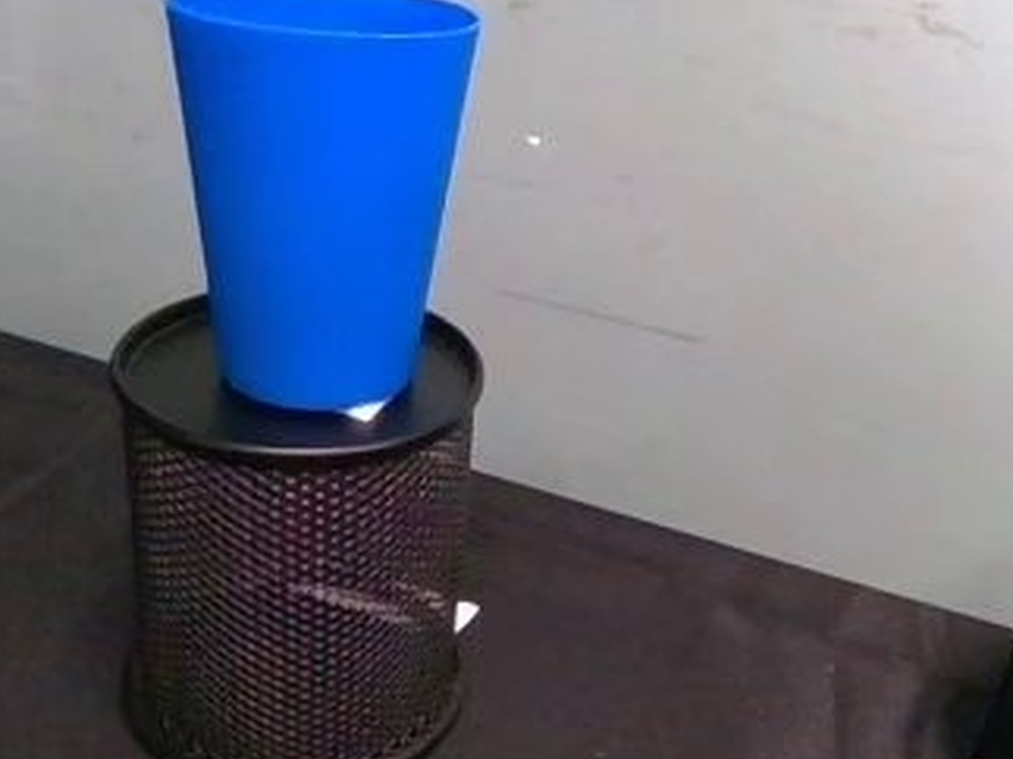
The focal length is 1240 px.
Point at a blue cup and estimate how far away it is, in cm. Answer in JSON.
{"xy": [321, 89], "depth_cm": 22.6}
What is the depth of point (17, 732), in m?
0.306
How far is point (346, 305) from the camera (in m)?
0.254
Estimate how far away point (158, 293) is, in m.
0.812
